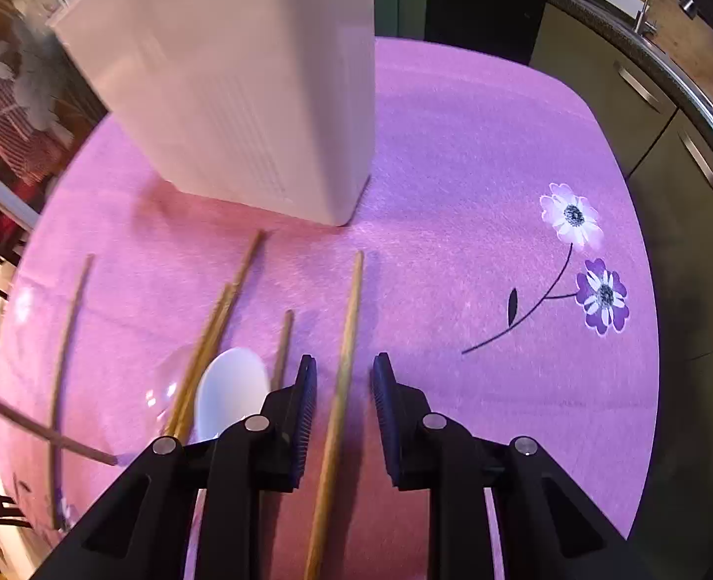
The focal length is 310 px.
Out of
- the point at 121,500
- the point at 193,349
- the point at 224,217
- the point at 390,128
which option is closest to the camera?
the point at 121,500

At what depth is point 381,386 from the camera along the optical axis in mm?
103

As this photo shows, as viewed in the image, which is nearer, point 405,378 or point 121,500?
point 121,500

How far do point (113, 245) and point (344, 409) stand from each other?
200 millimetres

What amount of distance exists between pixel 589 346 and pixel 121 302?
0.29 m

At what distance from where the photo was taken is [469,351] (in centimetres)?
13.9

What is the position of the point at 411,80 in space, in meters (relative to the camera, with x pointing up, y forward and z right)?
(0.182, 0.218, 0.050)

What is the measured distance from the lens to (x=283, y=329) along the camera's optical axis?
0.15 m

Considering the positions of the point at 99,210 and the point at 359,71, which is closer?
the point at 359,71

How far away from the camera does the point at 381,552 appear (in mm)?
105

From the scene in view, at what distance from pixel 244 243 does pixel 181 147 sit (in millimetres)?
66

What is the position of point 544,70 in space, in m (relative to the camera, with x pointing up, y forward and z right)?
(0.552, 0.510, 0.486)

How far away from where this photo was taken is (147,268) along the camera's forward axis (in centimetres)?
16.3

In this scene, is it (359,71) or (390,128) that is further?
(390,128)

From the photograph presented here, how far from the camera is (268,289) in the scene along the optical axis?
154 mm

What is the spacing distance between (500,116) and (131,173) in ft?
1.03

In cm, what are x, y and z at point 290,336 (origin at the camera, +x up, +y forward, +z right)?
(-2.2, 14.5, -3.2)

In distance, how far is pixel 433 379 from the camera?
0.14 metres

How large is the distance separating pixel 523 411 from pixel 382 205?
134 mm

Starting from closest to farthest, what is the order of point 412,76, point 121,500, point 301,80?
point 121,500 → point 301,80 → point 412,76

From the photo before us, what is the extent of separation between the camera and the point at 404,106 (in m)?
0.20

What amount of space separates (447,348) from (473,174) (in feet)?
0.37

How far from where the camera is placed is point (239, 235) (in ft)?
0.55
